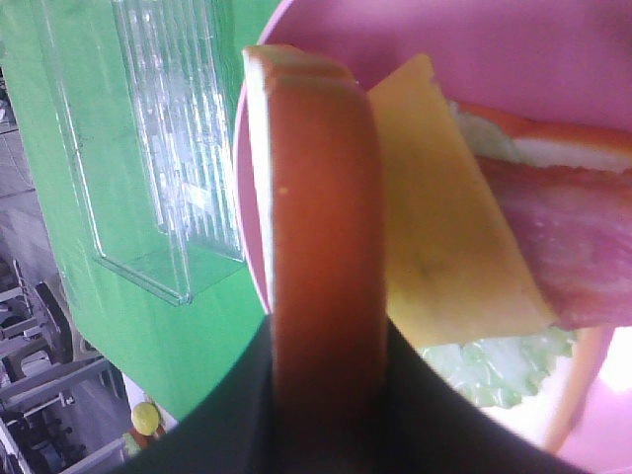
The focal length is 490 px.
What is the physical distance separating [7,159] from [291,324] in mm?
2811

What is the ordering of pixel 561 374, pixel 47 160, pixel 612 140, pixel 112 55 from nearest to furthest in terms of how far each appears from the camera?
pixel 612 140, pixel 561 374, pixel 112 55, pixel 47 160

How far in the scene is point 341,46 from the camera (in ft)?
0.632

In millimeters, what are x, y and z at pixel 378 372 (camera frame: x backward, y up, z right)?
(-80, -25, 10)

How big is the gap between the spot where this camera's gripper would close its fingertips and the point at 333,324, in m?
0.045

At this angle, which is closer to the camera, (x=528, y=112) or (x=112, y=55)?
(x=528, y=112)

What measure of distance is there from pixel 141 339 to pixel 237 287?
0.711ft

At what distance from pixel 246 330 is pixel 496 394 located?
0.652 feet

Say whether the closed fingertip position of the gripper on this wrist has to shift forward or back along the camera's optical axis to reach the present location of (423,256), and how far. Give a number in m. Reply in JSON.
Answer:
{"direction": "forward", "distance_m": 0.036}

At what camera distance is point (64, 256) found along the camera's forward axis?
23.77 inches

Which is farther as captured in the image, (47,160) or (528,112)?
(47,160)

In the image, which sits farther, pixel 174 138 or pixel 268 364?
pixel 174 138

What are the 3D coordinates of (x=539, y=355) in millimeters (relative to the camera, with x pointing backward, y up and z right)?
(-153, -42, 69)

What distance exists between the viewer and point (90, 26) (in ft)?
1.200

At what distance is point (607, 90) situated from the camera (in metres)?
0.137

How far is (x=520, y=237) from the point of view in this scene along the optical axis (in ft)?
0.446

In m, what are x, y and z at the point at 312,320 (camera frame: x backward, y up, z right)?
(-0.077, -0.016, -0.001)

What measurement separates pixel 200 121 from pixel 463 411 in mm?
255

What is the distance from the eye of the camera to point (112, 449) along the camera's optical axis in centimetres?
147.5

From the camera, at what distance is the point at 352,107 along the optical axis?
81 millimetres

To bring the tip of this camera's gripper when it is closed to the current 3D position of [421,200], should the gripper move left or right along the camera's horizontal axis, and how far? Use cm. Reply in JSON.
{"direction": "right", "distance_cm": 3.2}

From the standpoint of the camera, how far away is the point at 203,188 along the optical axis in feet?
1.034

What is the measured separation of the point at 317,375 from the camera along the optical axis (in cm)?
7.8

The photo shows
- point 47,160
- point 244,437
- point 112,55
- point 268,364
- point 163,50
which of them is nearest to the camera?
point 244,437

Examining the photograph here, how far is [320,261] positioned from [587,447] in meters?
0.148

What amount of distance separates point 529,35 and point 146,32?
244 millimetres

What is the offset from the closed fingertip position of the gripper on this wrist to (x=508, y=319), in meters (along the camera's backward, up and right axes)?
(-0.025, 0.002, 0.056)
